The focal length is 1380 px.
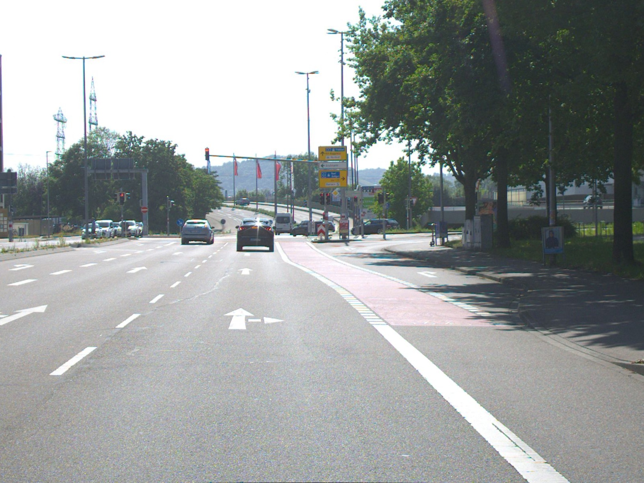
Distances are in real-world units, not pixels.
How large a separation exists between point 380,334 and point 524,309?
6.97 m

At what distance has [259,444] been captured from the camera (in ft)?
31.2

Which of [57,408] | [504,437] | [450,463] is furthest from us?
[57,408]

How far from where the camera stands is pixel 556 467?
8.54 metres

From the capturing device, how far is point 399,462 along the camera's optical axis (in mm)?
8721

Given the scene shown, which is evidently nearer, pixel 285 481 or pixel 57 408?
pixel 285 481

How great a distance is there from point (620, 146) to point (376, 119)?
2590 centimetres

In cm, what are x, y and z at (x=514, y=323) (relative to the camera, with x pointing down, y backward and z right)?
(127, -2166, 302)

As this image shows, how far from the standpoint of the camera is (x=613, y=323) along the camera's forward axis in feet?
66.1

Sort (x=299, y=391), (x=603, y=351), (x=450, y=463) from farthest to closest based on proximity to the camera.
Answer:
(x=603, y=351) > (x=299, y=391) > (x=450, y=463)

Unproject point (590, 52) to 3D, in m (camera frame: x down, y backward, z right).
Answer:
(-4.39, -32.37, 6.28)

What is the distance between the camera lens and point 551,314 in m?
22.2

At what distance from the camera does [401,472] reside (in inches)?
329

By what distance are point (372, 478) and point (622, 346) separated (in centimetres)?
916

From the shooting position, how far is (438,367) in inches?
563

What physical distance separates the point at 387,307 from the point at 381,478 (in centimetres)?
1678

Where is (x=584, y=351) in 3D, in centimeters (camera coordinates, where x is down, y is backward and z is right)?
(130, -1651, 313)

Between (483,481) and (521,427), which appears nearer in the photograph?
(483,481)

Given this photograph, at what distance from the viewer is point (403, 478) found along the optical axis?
8147 millimetres

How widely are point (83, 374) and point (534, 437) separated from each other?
5.40 meters

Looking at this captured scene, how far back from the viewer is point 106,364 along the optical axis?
14475 millimetres

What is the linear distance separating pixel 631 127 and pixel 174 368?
28046 millimetres

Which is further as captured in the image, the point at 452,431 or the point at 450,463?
the point at 452,431
